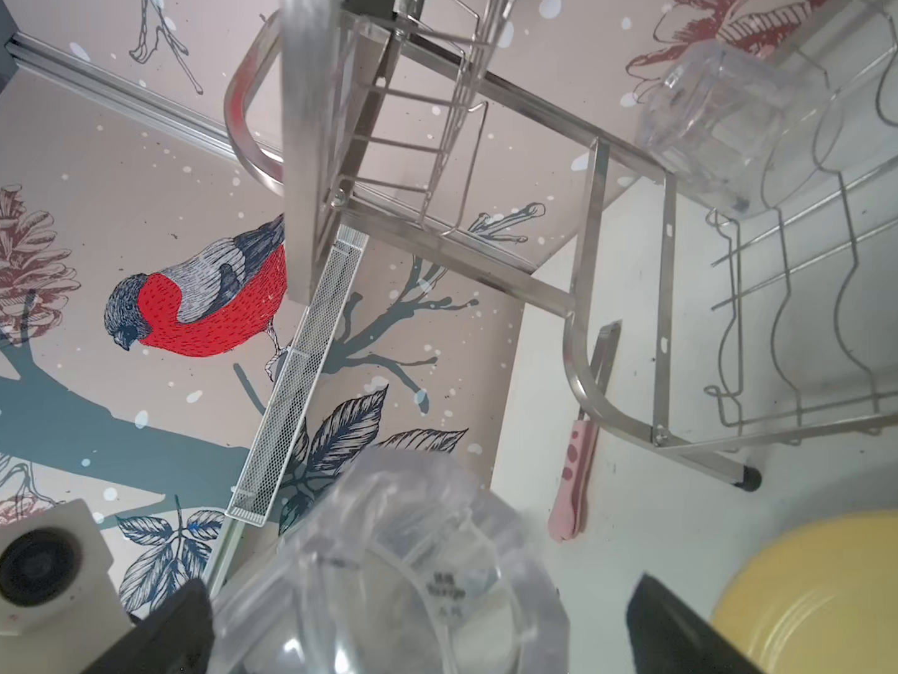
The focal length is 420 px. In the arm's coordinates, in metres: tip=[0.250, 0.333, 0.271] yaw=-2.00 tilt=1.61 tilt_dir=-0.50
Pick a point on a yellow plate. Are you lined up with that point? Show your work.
Yellow plate: pixel (874, 609)
Where the gripper would land, going straight down: right of the image
Offset right in the image: about 0.009 m (as if seen from straight overhead; perspective puts the point's pixel left of the landing spot)
Offset up in the image: about 0.065 m
Image right, in the arm's axes = (cos(yaw), sin(yaw)) = (cos(-2.00), sin(-2.00)) = (-0.416, -0.909)
Image up, in the arm's axes = (-sin(yaw), cos(yaw)) = (0.909, -0.416)
Move = offset right * image right + offset up * image up = 0.009 * (-0.416, -0.909) + 0.065 * (0.909, -0.416) = (0.055, -0.035) m
Goal = tip + move = (0.250, 0.333) + (0.055, -0.035) = (0.305, 0.298) m
Length of the move = sqrt(0.055^2 + (-0.035)^2) = 0.065 m
Lined up (within 0.02 m)? 0.065 >= 0.02, so no
